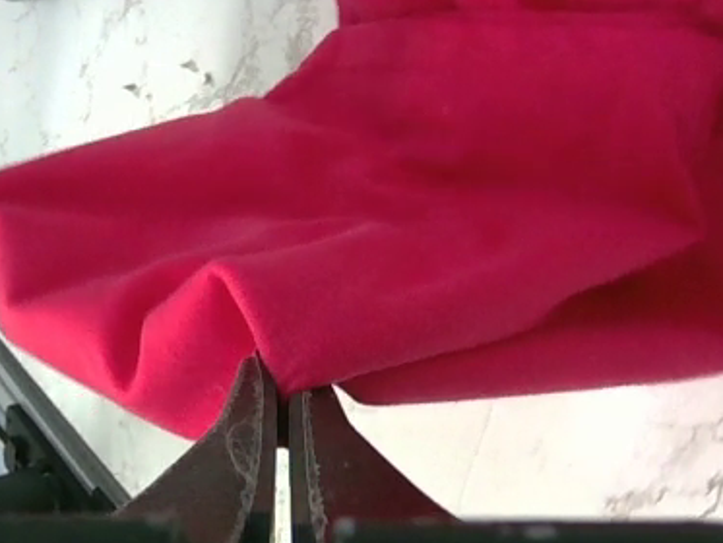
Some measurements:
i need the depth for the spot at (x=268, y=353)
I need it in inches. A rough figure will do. 5 inches
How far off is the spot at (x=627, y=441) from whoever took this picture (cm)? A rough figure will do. 27 centimetres
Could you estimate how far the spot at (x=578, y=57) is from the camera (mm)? 235 millimetres
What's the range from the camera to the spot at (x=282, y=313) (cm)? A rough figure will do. 14 centimetres
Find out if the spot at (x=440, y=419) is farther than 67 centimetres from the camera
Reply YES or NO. NO
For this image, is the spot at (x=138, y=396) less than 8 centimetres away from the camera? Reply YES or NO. NO
